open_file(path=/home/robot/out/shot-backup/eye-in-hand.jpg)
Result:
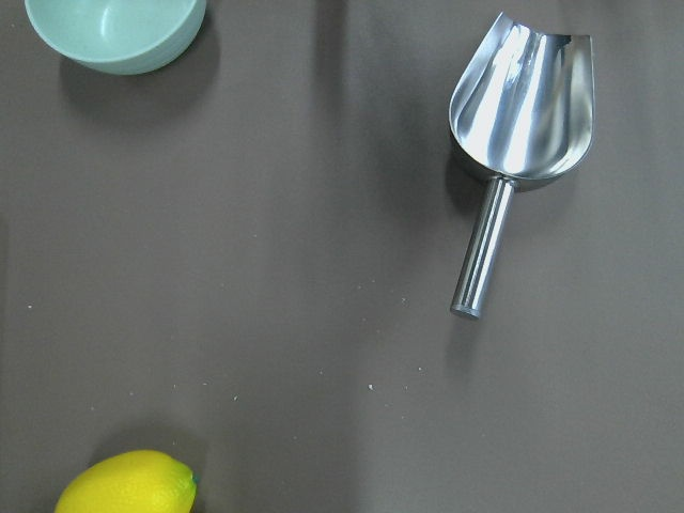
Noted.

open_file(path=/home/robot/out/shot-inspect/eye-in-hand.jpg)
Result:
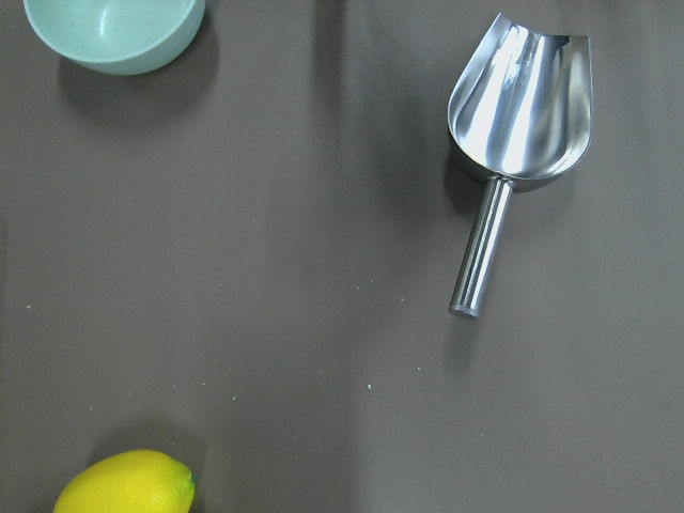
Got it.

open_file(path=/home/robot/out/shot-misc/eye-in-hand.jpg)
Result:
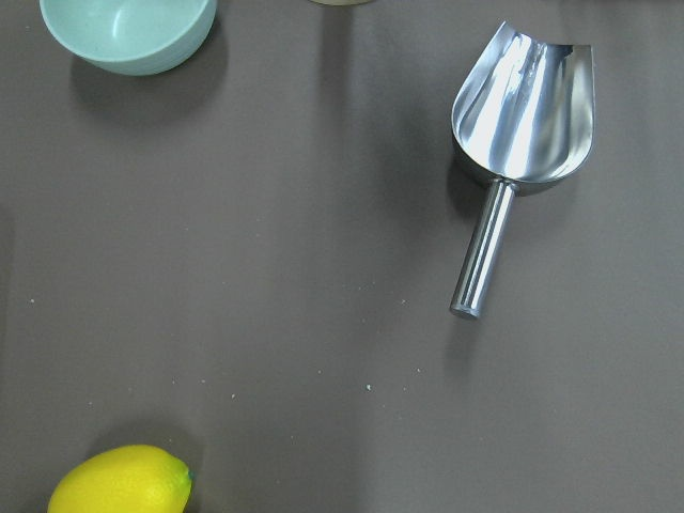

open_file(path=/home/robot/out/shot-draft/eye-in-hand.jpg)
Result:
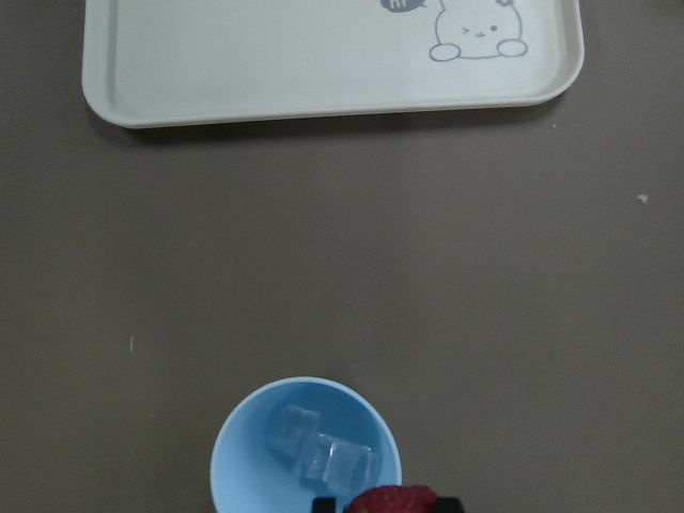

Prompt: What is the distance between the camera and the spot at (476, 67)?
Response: 29.9 cm

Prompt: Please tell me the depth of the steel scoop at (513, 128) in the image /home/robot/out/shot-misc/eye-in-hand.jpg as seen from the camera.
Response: 35.8 cm

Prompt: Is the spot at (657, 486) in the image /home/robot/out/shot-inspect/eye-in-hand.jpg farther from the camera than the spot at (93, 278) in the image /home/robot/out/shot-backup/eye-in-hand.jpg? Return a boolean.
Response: False

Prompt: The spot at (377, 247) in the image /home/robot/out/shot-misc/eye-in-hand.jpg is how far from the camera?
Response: 37.0 cm

